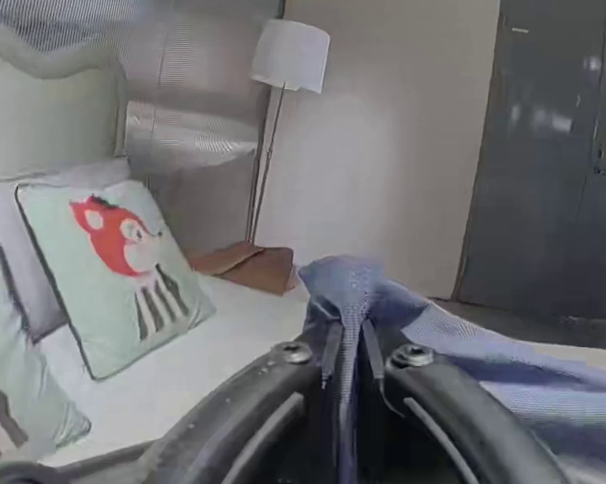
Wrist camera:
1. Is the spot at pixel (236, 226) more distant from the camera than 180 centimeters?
Yes
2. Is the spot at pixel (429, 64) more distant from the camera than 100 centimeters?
Yes
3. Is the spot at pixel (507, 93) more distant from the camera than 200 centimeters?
Yes
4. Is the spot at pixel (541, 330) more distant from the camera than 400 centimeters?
No
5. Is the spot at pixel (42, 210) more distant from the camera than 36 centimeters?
Yes
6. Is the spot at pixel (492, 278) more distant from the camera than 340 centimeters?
No
